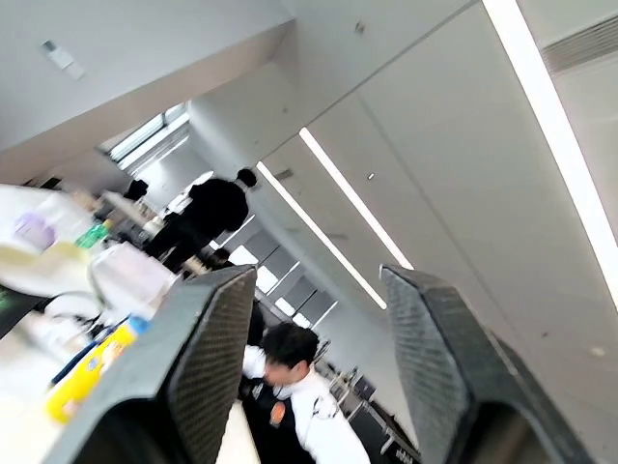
Query: Quick check: how far is the point at <417, 285> from the point at <232, 272>?
a: 0.082 metres
b: 0.051 metres
c: 0.031 metres
Result: b: 0.051 metres
Query: Check whether the distance from the camera to the point at <299, 384> exceeds 0.5 metres.
a: Yes
b: No
Result: a: Yes
Query: How much depth separates the point at <471, 427> from the point at <235, 274>?
a: 0.087 metres
b: 0.019 metres
c: 0.032 metres
d: 0.053 metres
Result: c: 0.032 metres
Query: Measure the point at <299, 384> to the point at <294, 338>, straight line.
a: 0.046 metres
b: 0.094 metres
c: 0.401 metres
d: 0.195 metres
Result: d: 0.195 metres
Query: Please give distance of the point at <5, 368> from the point at <471, 427>.
a: 1.565 metres
b: 0.737 metres
c: 0.347 metres
d: 0.164 metres
Result: b: 0.737 metres
Query: hey which is further back, the point at <5, 368> or the point at <232, 272>
a: the point at <5, 368>
b: the point at <232, 272>
Result: a: the point at <5, 368>
Query: What depth does the camera see the point at <417, 285> at?
a: 0.041 metres
b: 0.074 metres
Result: b: 0.074 metres
